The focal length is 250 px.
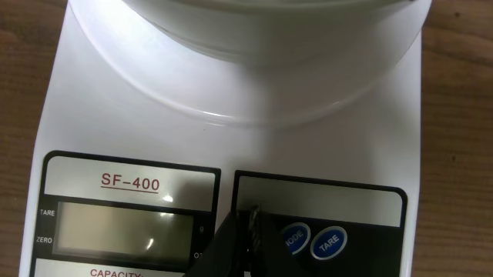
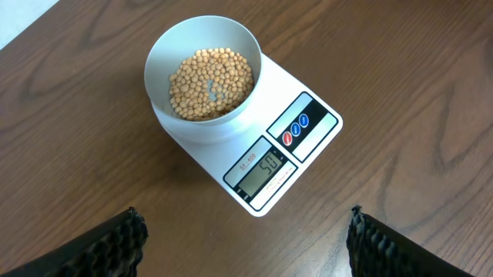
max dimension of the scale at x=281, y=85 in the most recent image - 215 millimetres
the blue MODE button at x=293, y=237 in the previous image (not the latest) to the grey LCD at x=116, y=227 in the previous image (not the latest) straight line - 68 millimetres
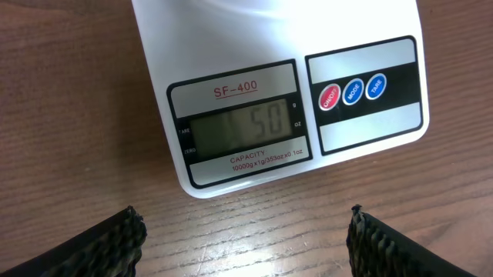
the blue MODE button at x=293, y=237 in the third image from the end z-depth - 96 millimetres
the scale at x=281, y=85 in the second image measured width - 152 millimetres
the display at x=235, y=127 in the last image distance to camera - 131 millimetres
